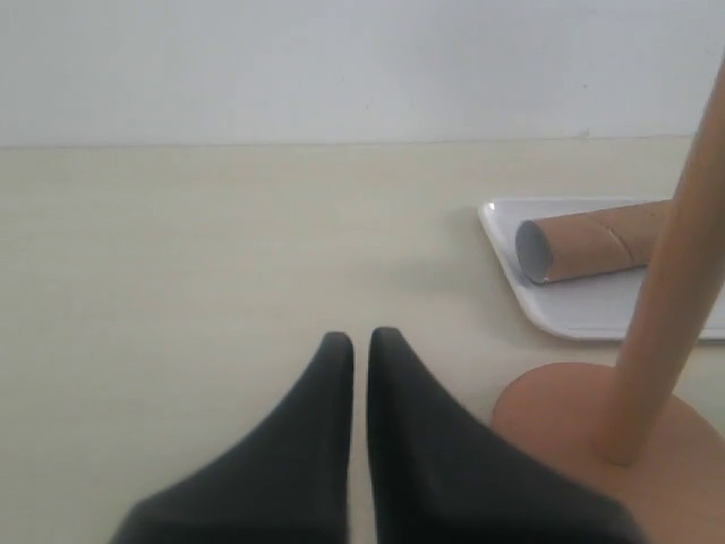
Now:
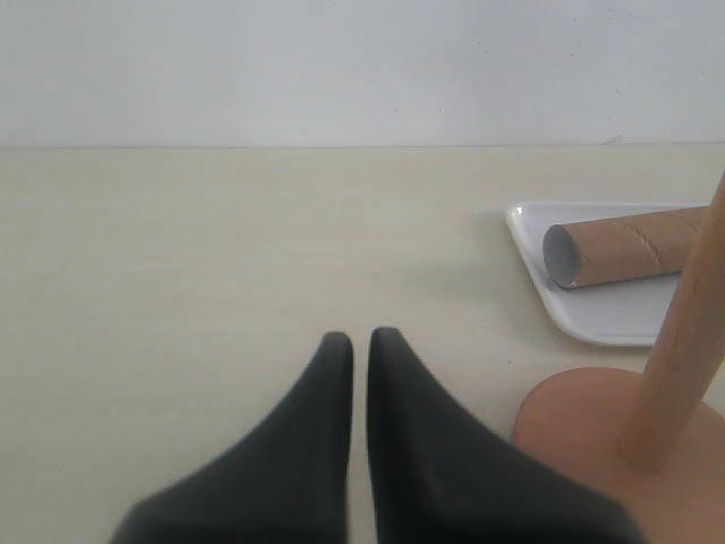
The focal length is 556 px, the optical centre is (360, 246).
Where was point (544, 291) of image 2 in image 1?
[517, 287]
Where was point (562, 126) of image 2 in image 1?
[531, 122]
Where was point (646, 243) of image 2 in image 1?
[615, 237]
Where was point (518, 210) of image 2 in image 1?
[490, 206]
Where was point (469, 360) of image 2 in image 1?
[444, 359]
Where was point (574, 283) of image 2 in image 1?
[547, 278]
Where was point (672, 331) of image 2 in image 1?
[642, 325]
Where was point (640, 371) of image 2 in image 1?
[612, 364]
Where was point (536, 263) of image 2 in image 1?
[509, 259]
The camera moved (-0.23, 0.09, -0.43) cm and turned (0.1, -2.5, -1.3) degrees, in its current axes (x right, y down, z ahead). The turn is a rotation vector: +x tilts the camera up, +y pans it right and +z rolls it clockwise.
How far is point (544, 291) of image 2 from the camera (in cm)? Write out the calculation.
Match in image 1: (517, 287)
Lens distortion: small
Without the rotation = (517, 287) rotated by (-0.1, 2.5, 1.3) degrees = (543, 292)
Parallax in x = 543 - 544 = -1 px, too small to triangulate
Depth ≈ 43.5 cm
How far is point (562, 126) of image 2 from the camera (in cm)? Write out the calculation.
Match in image 1: (531, 122)
Lens distortion: small
Without the rotation = (531, 122) rotated by (-0.1, 2.5, 1.3) degrees = (561, 125)
Parallax in x = 561 - 562 = -1 px, too small to triangulate
Depth ≈ 69.3 cm
